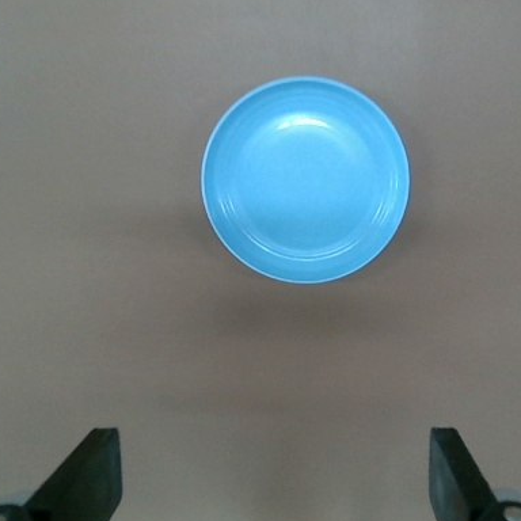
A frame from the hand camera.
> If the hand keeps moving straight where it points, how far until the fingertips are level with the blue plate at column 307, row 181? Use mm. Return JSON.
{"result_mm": 367}
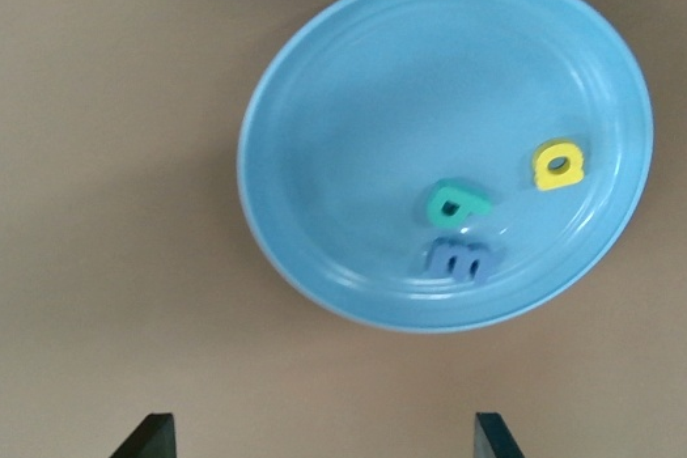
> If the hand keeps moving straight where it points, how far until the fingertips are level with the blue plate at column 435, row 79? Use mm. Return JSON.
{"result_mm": 88}
